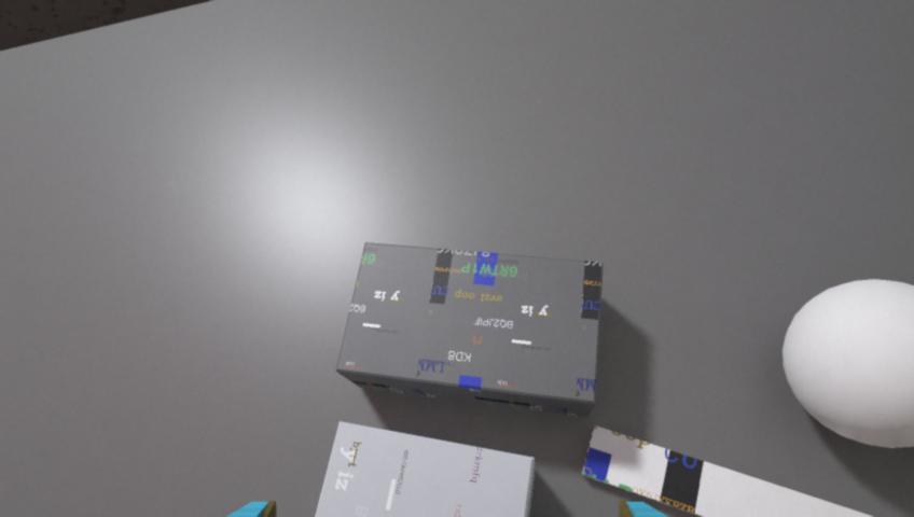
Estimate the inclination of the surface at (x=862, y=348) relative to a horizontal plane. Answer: 37°
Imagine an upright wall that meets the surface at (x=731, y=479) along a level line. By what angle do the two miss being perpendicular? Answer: 0°
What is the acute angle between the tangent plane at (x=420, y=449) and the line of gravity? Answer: 90°
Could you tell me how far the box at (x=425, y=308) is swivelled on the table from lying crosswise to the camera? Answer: 9°
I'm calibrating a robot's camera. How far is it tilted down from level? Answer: 65°
